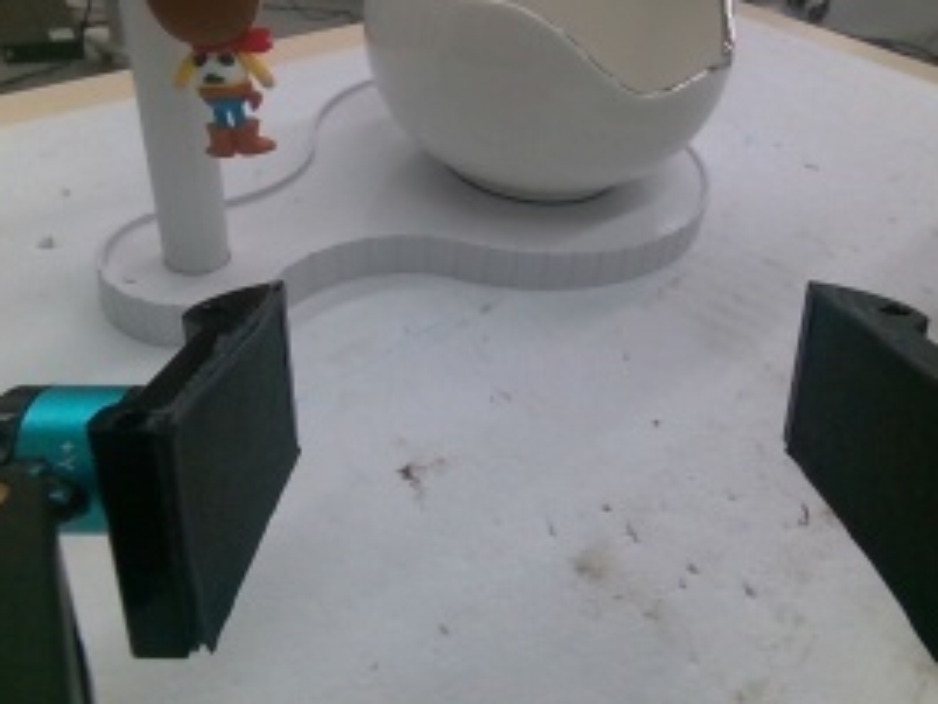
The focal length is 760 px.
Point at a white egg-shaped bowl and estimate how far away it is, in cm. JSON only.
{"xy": [551, 29], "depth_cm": 21.8}
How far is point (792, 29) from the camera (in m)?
0.565
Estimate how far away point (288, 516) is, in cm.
18.2
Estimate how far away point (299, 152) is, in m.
0.294
